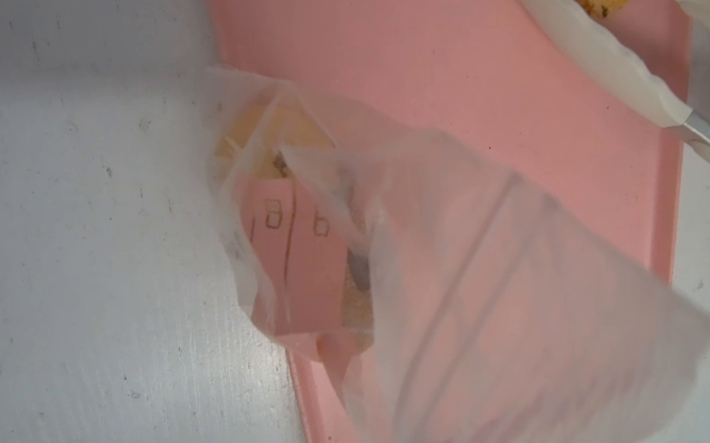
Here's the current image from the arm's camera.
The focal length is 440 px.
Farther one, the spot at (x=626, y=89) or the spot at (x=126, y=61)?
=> spot at (x=626, y=89)
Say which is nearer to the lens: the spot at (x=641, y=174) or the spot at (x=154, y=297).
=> spot at (x=154, y=297)
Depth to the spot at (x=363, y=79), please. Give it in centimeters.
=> 18.3
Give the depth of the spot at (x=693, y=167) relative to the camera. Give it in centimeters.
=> 24.8
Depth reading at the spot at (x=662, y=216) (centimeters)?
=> 24.6
